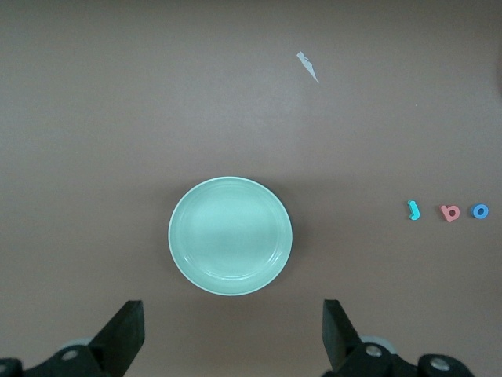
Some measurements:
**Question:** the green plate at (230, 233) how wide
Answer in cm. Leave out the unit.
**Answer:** 19.7

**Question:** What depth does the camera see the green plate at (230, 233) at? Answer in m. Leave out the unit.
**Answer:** 0.506

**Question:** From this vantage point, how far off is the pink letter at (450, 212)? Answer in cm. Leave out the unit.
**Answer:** 50.3

